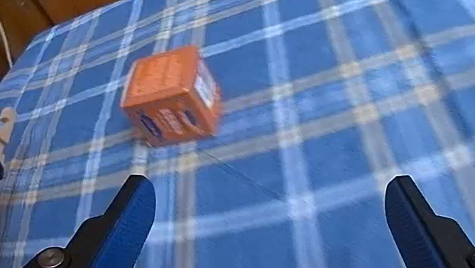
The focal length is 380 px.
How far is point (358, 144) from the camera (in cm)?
20.2
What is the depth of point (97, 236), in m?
0.079
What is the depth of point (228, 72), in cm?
27.8
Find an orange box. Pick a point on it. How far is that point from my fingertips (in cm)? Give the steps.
Where the fingertips would meet: at (276, 185), depth ≈ 12.9 cm
Orange box: at (172, 97), depth ≈ 21.3 cm
Forward = object depth - fingertip depth = 21.3 - 12.9 = 8.4 cm
Right of the fingertips ≈ -6.0 cm
Down from the fingertips ≈ -2.8 cm
Total distance = sqrt(forward^2 + right^2 + down^2) = sqrt(8.4^2 + (-6.0)^2 + (-2.8)^2) = 10.7 cm
